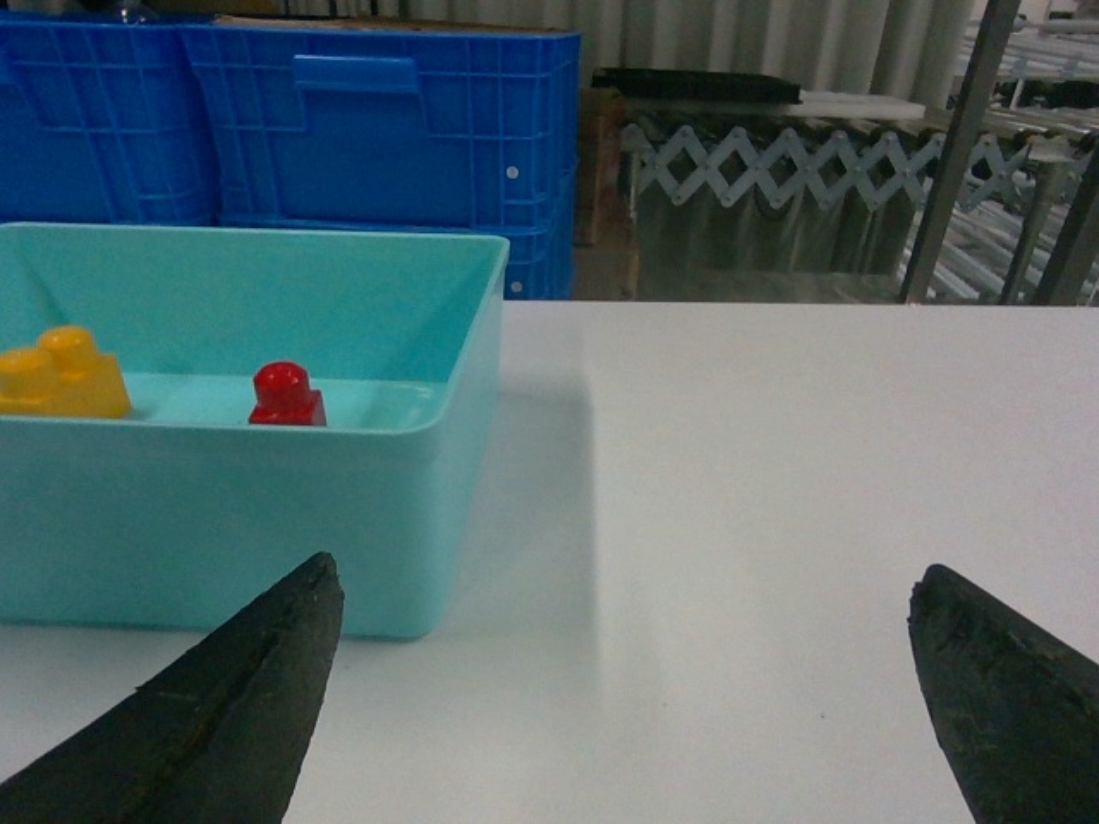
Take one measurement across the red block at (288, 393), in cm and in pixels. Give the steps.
True span ≈ 3.2 cm
Opposite edges: (254, 392), (321, 394)
Span in pixels = sqrt((321 - 254)^2 + (394 - 392)^2) = 67 px
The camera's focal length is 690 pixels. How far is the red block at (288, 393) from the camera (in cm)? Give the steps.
Distance from the camera = focal length * true span / span in pixels = 690 * 3.2 / 67 = 33.0 cm
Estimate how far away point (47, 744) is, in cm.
23.3
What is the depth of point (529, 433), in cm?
41.5
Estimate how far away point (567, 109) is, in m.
0.709
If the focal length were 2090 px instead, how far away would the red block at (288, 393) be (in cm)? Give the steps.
Distance from the camera = focal length * true span / span in pixels = 2090 * 3.2 / 67 = 99.8 cm
